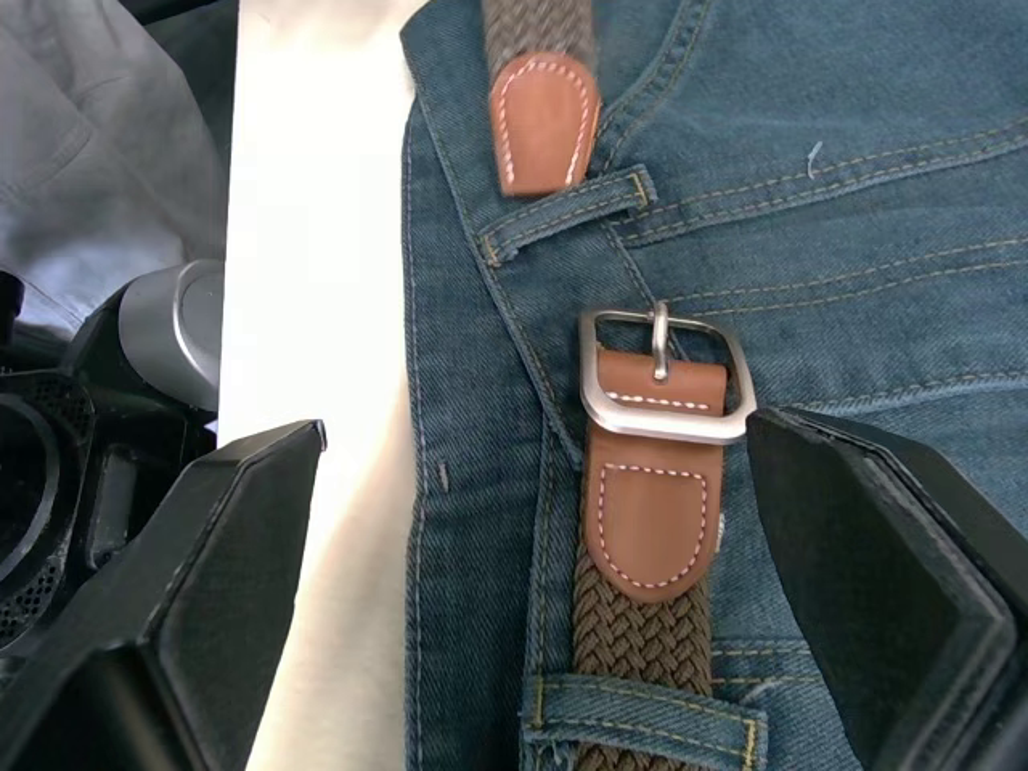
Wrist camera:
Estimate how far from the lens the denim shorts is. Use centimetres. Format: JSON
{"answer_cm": 16.9}
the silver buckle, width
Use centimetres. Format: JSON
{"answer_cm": 3.8}
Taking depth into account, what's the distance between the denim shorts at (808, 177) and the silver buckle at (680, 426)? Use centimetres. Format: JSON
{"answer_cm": 8.7}
